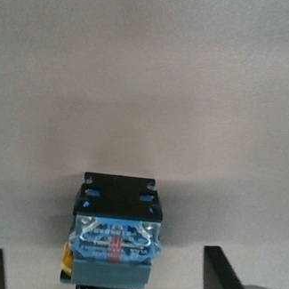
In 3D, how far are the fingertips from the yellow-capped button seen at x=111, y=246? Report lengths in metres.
about 0.031 metres
